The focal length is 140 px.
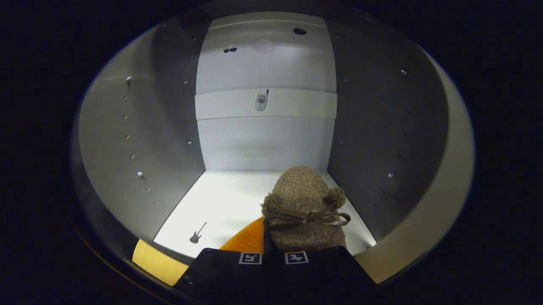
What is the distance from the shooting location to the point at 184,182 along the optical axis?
26.4 cm

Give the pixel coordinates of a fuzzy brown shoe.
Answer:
[303, 207]

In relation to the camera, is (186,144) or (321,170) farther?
(321,170)

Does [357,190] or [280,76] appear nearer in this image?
[357,190]

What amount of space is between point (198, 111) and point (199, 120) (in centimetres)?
3.0

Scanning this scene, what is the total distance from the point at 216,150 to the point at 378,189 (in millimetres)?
371

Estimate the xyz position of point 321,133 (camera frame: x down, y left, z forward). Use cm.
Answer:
(-7.0, -11.3, 32.1)

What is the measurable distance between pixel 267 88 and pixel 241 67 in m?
0.090

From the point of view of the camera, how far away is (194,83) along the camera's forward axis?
25.4 cm

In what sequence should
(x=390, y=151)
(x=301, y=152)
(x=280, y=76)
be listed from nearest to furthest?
1. (x=390, y=151)
2. (x=280, y=76)
3. (x=301, y=152)

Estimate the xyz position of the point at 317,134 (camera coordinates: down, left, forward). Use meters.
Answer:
(-0.065, -0.104, 0.324)

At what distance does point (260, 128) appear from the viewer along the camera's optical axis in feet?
1.052

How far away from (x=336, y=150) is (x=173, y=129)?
36.2cm

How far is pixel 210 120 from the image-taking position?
30.8cm

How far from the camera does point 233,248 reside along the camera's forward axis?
78 millimetres

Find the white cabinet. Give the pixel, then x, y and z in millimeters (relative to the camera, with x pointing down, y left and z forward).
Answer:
(237, 203), at (102, 73, 251)

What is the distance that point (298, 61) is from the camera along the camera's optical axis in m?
0.246

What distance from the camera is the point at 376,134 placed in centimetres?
16.5

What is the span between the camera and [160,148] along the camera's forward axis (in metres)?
0.182
